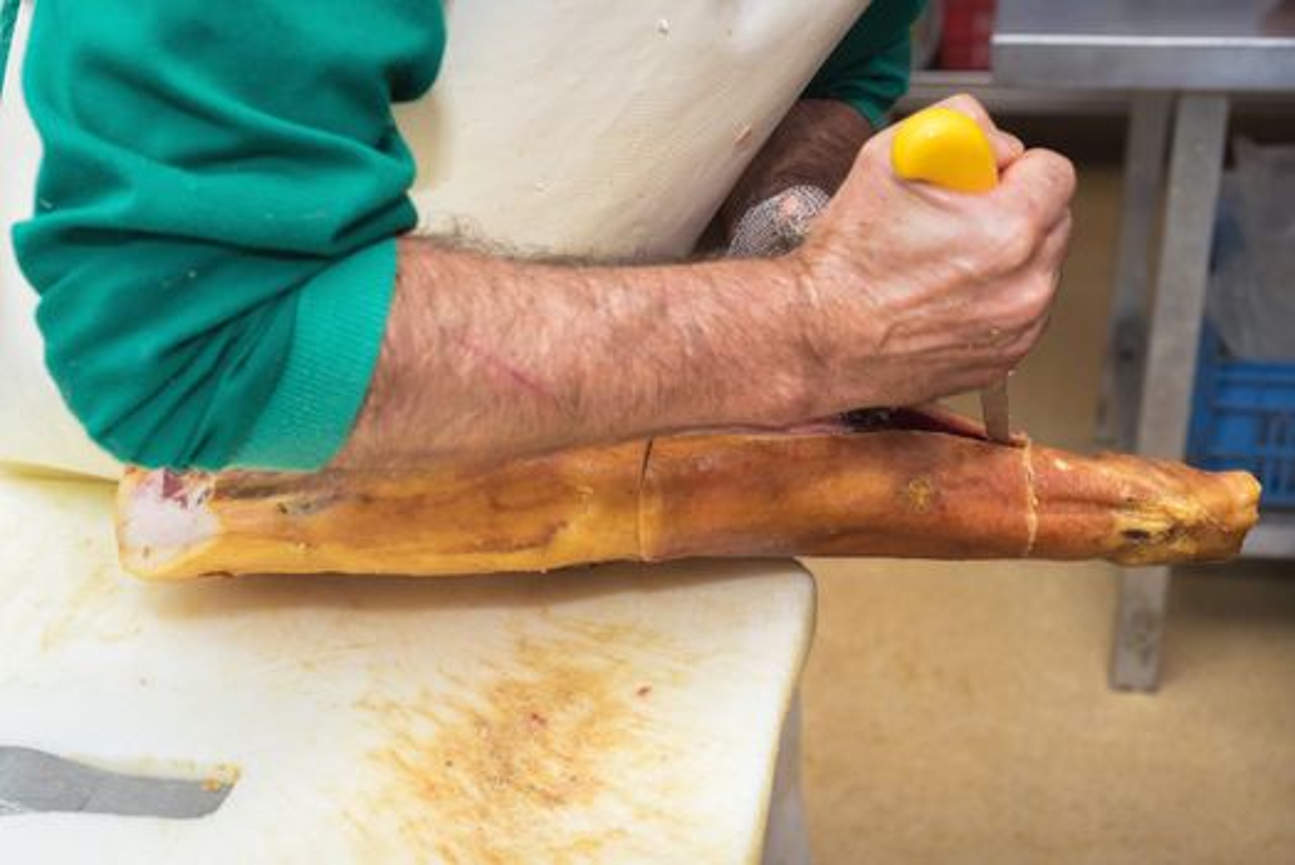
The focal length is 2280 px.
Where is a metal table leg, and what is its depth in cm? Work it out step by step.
Position in the image: (1170, 357)
Edge pixels: (1130, 688), (1204, 95)
Size in the image = √((1204 − 1130)² + (688 − 95)²) = 598 px
Real size ≈ 52.7 cm
Depth = focal length × real size ÷ size in the image = 2280 × 52.7 ÷ 598 = 200.9 cm
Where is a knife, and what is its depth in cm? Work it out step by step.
Position in the image: (957, 171)
Edge pixels: (935, 107), (1007, 443)
Size in the image = √((1007 − 935)² + (443 − 107)²) = 344 px
Real size ≈ 17.1 cm
Depth = focal length × real size ÷ size in the image = 2280 × 17.1 ÷ 344 = 113.3 cm
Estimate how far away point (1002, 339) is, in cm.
122.1
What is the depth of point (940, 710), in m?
2.199
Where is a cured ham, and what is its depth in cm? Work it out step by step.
Position in the image: (693, 510)
Edge pixels: (119, 520), (1256, 490)
Size in the image = √((1256 − 119)² + (520 − 490)²) = 1137 px
Real size ≈ 64.0 cm
Depth = focal length × real size ÷ size in the image = 2280 × 64.0 ÷ 1137 = 128.3 cm
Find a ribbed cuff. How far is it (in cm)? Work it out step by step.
Position in the image: (327, 364)
Edge pixels: (278, 468), (384, 240)
Size in the image = √((384 − 278)² + (468 − 240)²) = 251 px
Real size ≈ 12.1 cm
Depth = focal length × real size ÷ size in the image = 2280 × 12.1 ÷ 251 = 109.9 cm
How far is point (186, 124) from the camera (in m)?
1.049
